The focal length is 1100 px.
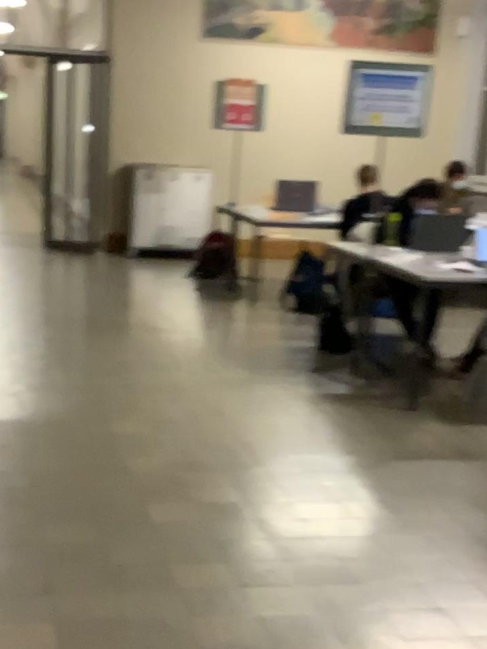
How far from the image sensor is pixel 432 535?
13.0ft

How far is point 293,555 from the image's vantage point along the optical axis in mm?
3679

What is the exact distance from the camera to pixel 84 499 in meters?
4.03

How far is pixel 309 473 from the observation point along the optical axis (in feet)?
15.0
